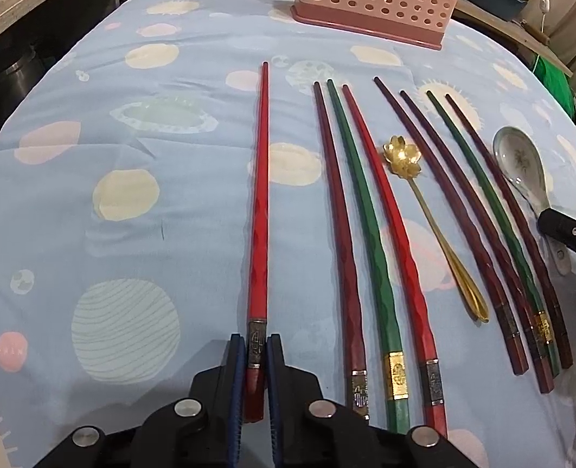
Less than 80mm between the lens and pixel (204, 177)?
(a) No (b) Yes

(a)

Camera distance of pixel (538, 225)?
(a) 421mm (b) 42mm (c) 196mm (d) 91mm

(c)

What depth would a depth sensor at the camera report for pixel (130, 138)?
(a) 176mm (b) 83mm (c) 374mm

(a)

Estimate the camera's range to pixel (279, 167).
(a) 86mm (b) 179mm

(b)

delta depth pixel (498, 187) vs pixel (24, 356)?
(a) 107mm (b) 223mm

(a)

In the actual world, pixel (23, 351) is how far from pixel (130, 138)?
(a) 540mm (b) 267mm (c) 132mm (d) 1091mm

(c)

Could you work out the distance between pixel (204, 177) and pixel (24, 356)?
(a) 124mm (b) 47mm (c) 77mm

(a)

